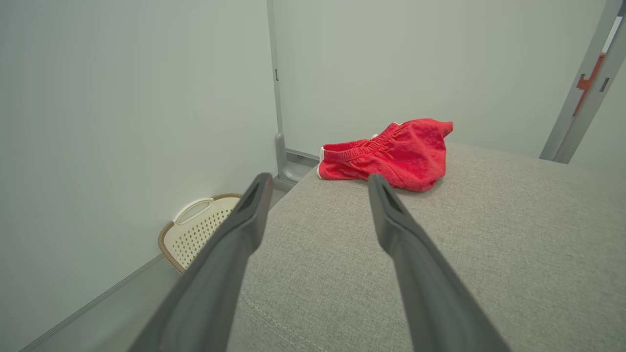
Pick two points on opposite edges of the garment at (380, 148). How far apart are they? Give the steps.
Actual size ~ 18.5 cm
Edges: (336, 143), (445, 157)
Size in pixels = sqrt((445 - 336)**2 + (157 - 143)**2) = 110 px
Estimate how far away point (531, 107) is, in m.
0.649
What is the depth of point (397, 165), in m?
0.354
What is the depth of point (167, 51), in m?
0.464
